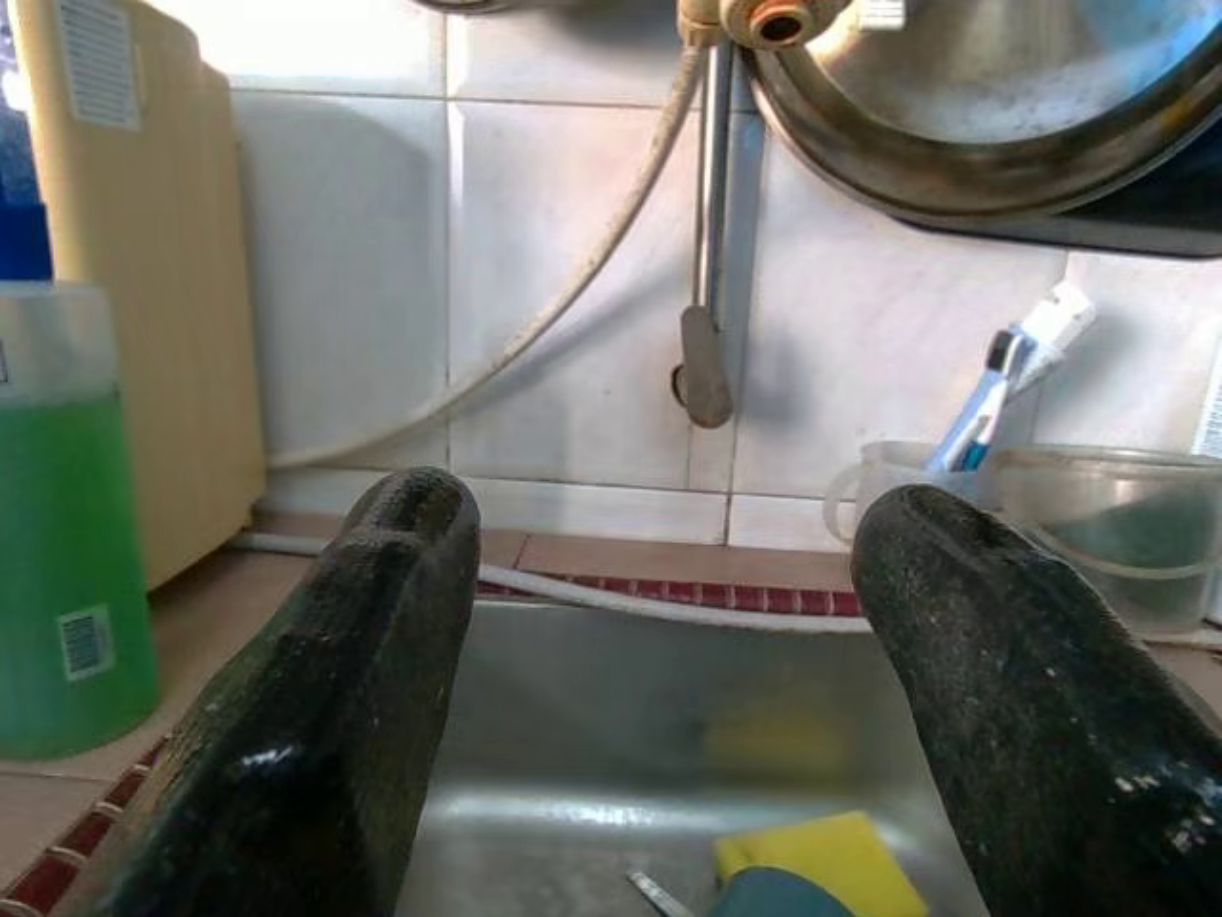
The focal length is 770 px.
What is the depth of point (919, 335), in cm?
49.1
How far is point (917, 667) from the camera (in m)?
0.09
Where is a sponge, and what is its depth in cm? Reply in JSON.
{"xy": [814, 853], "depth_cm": 43.6}
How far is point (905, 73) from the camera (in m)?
0.39
